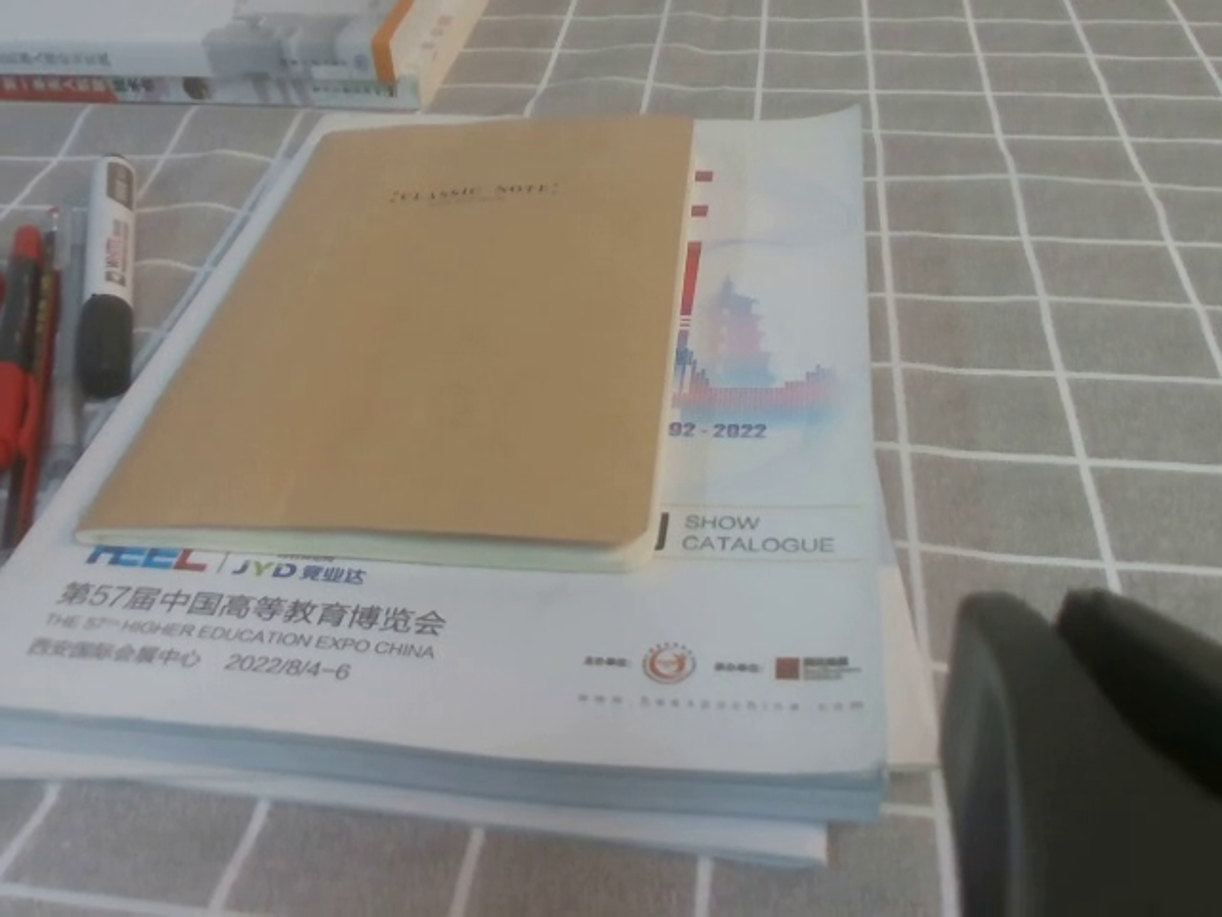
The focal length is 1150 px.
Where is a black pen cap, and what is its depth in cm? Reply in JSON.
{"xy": [107, 325], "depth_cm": 37.0}
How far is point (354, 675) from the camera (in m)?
0.258
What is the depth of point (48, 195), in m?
0.458
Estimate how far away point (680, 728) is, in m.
0.243
